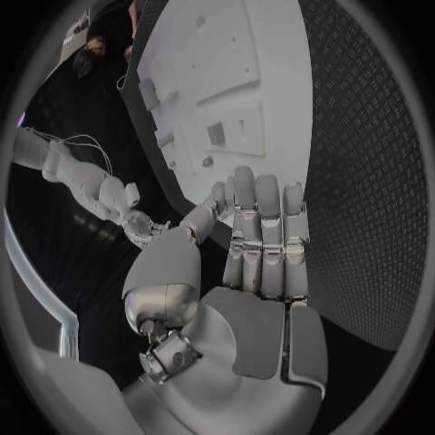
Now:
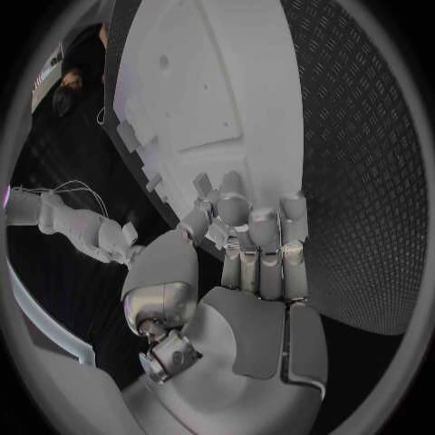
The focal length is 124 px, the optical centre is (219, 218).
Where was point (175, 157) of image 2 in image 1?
[191, 111]
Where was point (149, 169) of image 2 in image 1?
[161, 128]
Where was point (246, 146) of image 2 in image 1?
[262, 93]
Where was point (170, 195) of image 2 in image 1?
[178, 157]
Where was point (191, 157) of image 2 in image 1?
[208, 109]
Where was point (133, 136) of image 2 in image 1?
[153, 93]
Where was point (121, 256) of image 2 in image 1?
[119, 217]
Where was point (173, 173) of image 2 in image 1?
[186, 130]
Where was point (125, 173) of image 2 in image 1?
[135, 141]
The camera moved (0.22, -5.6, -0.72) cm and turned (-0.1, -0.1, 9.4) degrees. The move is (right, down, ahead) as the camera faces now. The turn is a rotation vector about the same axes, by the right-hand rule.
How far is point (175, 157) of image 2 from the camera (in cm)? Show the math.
In image 1: (191, 111)
Lens distortion: too large to triangulate
Depth ≈ 18.4 cm
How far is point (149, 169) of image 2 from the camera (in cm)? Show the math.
In image 1: (161, 128)
Lens distortion: too large to triangulate
Depth ≈ 27.2 cm
